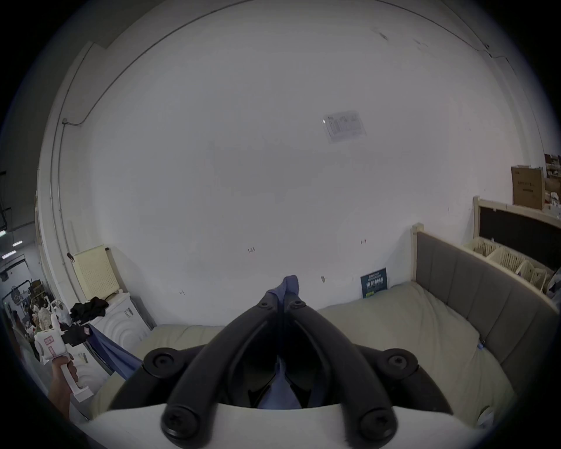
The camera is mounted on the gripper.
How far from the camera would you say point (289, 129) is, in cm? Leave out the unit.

80.5

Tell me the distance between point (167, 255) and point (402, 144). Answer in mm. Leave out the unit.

1703

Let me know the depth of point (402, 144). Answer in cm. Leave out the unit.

75.5

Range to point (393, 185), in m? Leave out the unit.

0.806

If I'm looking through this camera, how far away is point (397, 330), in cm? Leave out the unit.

52.5

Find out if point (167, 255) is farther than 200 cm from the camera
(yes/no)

no

